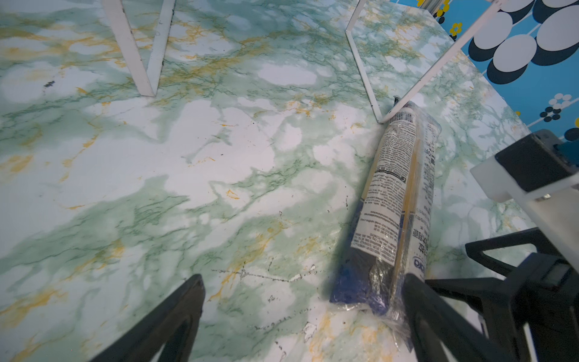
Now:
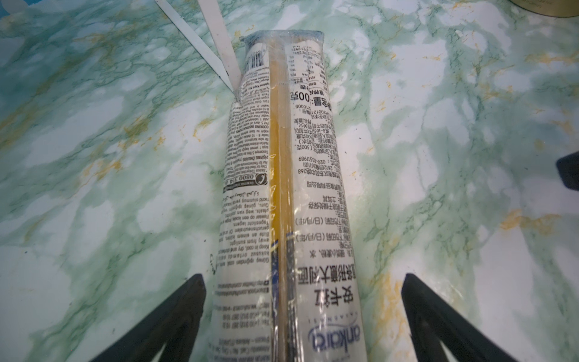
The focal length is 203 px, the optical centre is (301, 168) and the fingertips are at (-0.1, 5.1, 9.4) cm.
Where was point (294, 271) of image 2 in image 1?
[411, 229]
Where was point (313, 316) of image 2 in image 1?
[417, 252]
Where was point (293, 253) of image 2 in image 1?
[412, 221]
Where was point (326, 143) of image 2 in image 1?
[432, 185]
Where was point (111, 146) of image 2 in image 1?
[306, 99]
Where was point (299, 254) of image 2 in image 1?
[415, 223]
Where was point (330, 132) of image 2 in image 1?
[434, 181]
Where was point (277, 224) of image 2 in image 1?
[406, 204]
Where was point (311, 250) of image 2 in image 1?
[421, 226]
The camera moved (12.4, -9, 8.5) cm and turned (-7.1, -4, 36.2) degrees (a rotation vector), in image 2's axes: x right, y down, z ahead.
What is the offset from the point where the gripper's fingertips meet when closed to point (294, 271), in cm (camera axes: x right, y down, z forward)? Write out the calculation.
In image 1: (411, 229)
Lens distortion: small
Without the rotation = (411, 229) rotated by (7.1, 4, -36.2) degrees = (436, 123)
Parallax in y = 123 − 271 = -148 px
Pixels from centre = 123 − 168 = -45 px
Depth = (focal length × move down − pixels from centre × move ahead) ÷ parallax = (203 × (-9) − (-45) × 8.5) ÷ (-148) = (-1827 − (-382.5)) ÷ (-148) = -1444.5 ÷ (-148) = 9.8 cm
Right of the camera ≈ -0.4 cm
Down from the camera ≈ 4.7 cm
Offset = (right, down, depth) − fingertips = (-0.4, 4.7, 9.8) − (-0.1, 5.1, 9.4) = (-0.3, -0.4, 0.4) cm
Would closing now pinch that exact spot? maybe
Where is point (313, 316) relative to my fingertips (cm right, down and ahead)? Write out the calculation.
In image 1: (417, 252)
Lens distortion: small
Without the rotation = (417, 252) rotated by (7.1, 4, -36.2) degrees = (454, 139)
Parallax in y = 139 − 316 = -177 px
Pixels from centre = 139 − 168 = -29 px
Depth = (focal length × move down − pixels from centre × move ahead) ÷ parallax = (203 × (-9) − (-29) × 8.5) ÷ (-177) = (-1827 − (-246.5)) ÷ (-177) = -1580.5 ÷ (-177) = 8.9 cm
Right of the camera ≈ 0.5 cm
Down from the camera ≈ 6.1 cm
Offset = (right, down, depth) − fingertips = (0.5, 6.1, 8.9) − (-0.1, 5.1, 9.4) = (0.6, 1.0, -0.5) cm
Would closing now pinch that exact spot? yes
